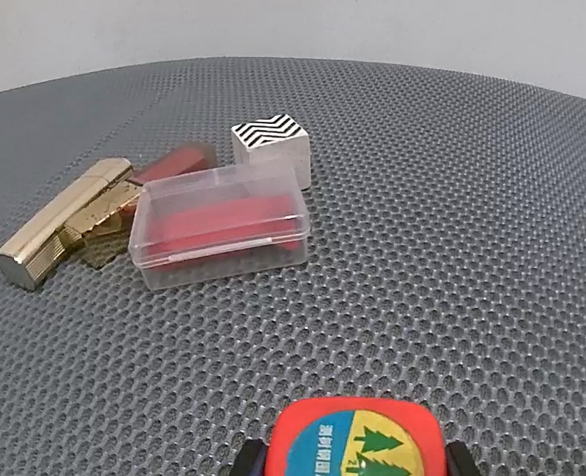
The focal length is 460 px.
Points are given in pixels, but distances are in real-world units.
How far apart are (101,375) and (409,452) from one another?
0.128m

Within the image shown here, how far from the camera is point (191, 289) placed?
200 millimetres

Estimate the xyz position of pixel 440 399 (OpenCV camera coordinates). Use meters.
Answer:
(0.051, 0.055, 0.143)

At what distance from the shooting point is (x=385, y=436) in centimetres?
10.5

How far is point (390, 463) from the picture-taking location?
3.89 inches

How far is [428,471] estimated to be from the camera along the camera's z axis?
0.317ft

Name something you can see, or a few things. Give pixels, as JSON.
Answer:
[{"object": "red stick", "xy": [176, 162]}, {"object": "gold bar", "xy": [55, 220]}, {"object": "zigzag-patterned cube", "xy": [272, 147]}, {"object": "clear plastic box", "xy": [221, 229]}]

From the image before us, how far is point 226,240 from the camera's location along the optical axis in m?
0.194

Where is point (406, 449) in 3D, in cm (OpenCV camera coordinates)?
(2.8, 5.2, 10.1)

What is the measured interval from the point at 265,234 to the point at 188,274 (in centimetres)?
3.9

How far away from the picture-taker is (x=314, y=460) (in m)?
0.102

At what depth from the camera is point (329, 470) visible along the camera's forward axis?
99 mm

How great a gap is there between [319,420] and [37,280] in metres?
0.181

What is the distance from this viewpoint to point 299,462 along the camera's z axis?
0.102 m
